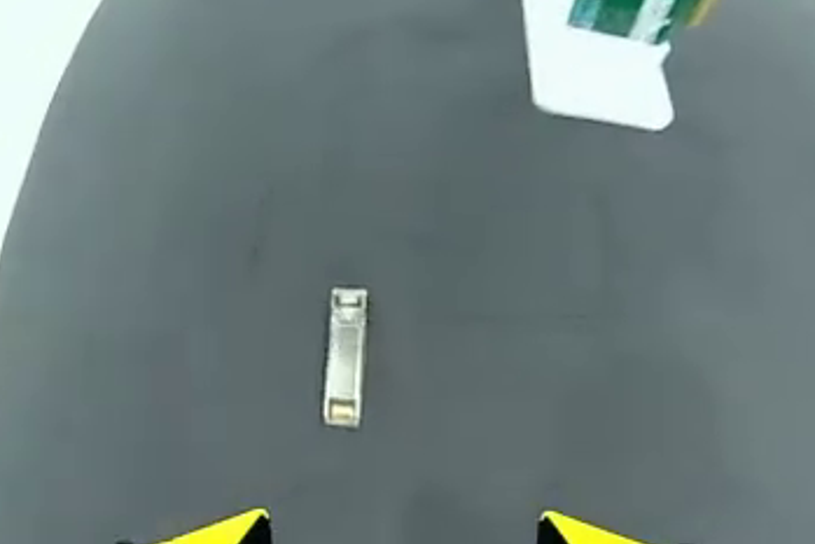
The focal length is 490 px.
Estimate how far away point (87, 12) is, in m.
0.27
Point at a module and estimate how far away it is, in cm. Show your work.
Location: (342, 358)
Edge pixels: (341, 425), (351, 288)
Apparent size = sqrt((351 - 341)^2 + (425 - 288)^2) = 137 px
Real size ≈ 5.8 cm
Depth = focal length * real size / apparent size = 490 * 5.8 / 137 = 20.7 cm
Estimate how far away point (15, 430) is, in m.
0.20
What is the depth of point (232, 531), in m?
0.10
